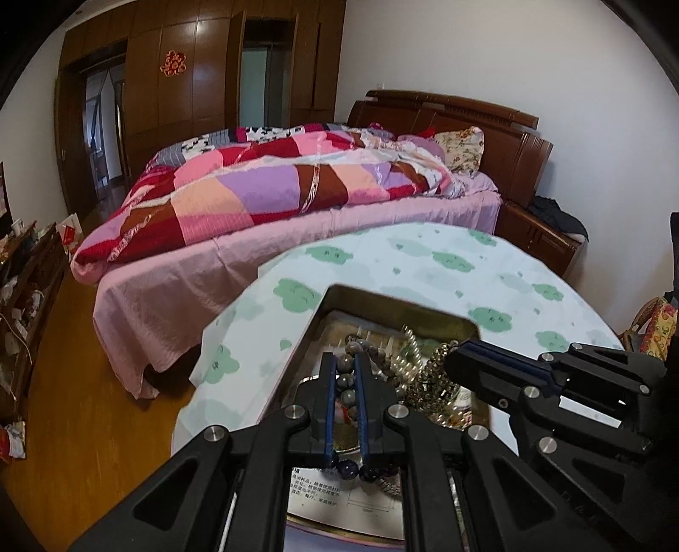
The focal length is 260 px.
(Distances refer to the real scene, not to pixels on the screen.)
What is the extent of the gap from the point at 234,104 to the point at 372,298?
2.990 meters

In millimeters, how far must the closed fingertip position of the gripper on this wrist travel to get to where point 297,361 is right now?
79

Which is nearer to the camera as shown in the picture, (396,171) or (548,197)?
(396,171)

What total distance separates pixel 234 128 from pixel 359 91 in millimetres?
1716

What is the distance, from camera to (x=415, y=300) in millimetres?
309

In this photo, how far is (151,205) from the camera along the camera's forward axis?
0.640 metres

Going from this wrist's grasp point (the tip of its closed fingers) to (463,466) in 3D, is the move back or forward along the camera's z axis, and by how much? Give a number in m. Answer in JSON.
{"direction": "back", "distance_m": 0.069}

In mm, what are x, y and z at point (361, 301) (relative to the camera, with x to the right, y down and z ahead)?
(19, 8, 251)

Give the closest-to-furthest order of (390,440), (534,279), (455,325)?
(390,440) < (455,325) < (534,279)

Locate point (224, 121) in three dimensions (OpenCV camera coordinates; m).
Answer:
(-1.360, -1.976, 2.321)

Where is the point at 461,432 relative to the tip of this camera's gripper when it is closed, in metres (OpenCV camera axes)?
(0.039, 0.011, -0.061)

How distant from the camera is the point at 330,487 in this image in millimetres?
138

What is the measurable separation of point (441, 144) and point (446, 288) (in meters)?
1.559

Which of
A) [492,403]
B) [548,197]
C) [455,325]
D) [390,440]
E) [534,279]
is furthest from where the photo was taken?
[548,197]

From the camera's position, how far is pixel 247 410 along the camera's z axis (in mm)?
180

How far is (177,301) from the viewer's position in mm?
624

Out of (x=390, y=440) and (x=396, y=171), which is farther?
(x=396, y=171)

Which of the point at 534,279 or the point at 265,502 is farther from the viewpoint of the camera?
the point at 534,279

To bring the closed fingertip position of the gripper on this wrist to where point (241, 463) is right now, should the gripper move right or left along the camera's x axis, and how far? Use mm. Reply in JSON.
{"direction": "left", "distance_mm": 30}

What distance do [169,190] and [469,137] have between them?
168.0 cm

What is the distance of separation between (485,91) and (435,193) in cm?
122.0

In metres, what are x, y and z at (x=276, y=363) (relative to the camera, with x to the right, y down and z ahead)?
(-0.057, 0.062, 0.217)

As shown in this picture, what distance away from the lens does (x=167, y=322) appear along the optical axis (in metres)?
0.631

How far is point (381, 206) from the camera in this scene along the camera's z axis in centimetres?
94.3

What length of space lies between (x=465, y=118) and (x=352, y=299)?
1.908 metres

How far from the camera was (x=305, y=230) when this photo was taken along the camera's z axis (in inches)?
30.59

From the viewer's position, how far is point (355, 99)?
2.515 m
